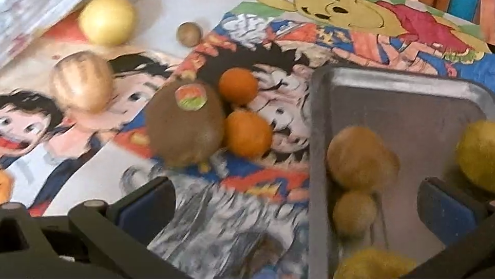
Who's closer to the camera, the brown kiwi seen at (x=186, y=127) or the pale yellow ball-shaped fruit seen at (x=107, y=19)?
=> Looks like the brown kiwi.
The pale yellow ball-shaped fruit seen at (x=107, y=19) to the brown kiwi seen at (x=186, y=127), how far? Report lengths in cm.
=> 18.2 cm or so.
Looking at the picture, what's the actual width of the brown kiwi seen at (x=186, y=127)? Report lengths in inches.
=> 2.1 in or so.
